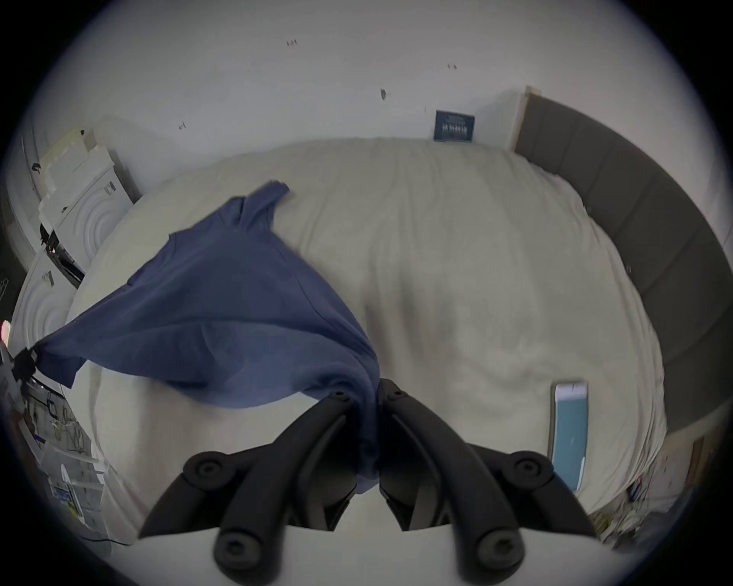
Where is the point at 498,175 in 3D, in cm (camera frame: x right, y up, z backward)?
(37.1, 33.2, -47.9)

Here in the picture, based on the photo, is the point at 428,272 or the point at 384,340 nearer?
the point at 384,340

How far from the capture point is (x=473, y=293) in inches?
11.13

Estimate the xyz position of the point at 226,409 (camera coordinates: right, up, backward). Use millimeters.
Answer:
(-174, -145, -208)

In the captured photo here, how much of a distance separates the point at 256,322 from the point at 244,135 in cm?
99.2

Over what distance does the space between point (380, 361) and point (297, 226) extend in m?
0.28

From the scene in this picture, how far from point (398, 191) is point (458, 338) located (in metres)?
0.33

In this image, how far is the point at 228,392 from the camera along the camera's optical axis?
209mm

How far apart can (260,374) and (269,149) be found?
1004mm

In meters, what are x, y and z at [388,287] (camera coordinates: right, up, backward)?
(0.030, 0.008, -0.294)

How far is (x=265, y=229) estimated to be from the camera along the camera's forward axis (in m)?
0.36

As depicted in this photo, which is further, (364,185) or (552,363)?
(364,185)

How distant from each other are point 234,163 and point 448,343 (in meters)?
0.96

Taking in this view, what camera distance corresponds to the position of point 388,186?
44.0cm

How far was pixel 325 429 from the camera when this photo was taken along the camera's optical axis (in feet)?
0.23

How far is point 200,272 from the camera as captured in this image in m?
0.29

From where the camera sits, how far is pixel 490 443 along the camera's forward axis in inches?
7.02

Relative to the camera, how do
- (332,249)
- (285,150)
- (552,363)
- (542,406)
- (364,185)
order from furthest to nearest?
1. (285,150)
2. (364,185)
3. (332,249)
4. (552,363)
5. (542,406)

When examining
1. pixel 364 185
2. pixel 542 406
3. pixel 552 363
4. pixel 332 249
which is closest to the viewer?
pixel 542 406

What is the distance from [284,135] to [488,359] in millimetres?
1064

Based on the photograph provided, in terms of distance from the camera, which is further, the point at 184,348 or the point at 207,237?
the point at 207,237

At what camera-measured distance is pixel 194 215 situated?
1.490ft

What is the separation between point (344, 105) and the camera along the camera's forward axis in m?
0.67
